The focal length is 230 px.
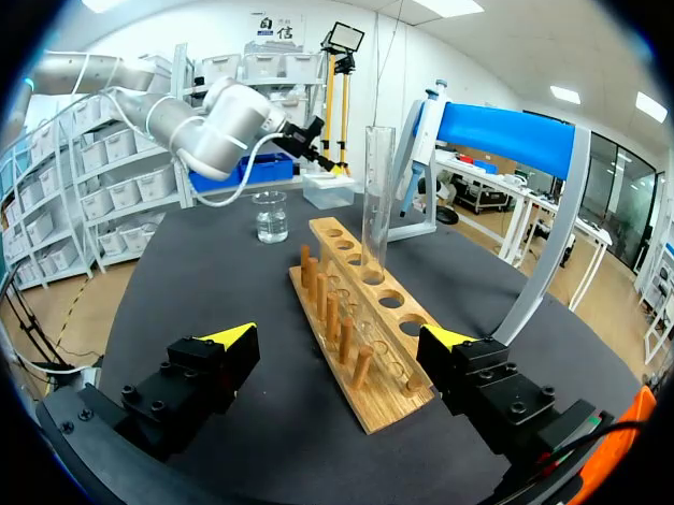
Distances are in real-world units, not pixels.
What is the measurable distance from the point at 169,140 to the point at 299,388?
0.453 m

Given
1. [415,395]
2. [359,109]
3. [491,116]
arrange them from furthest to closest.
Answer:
[359,109], [491,116], [415,395]

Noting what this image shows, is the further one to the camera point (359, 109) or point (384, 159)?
point (359, 109)

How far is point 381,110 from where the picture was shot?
2.277m

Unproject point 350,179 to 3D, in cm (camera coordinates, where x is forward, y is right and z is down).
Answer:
(57.4, 3.6, -19.0)

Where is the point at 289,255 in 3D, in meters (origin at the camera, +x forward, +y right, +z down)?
(0.379, -0.080, 0.005)

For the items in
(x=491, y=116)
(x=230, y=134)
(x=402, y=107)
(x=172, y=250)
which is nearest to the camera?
(x=491, y=116)

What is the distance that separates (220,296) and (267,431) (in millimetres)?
199

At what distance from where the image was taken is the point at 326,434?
5.71 inches

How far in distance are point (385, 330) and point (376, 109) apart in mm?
2756

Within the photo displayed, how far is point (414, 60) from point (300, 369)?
336.2cm

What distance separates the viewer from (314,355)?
0.219 meters

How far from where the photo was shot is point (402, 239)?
1.445 feet

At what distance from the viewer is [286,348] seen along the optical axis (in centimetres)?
22.4

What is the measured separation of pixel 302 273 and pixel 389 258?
16.6cm

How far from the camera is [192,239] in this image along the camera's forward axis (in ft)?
1.384

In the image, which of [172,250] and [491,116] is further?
[172,250]

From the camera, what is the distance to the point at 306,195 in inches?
24.16

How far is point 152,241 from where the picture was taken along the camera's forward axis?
0.409 m

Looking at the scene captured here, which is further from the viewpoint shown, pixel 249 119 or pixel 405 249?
pixel 405 249

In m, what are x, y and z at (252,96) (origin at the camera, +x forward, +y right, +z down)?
(0.298, -0.146, -0.264)

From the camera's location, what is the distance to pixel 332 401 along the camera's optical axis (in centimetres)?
17.4

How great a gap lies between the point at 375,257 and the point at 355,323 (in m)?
0.091
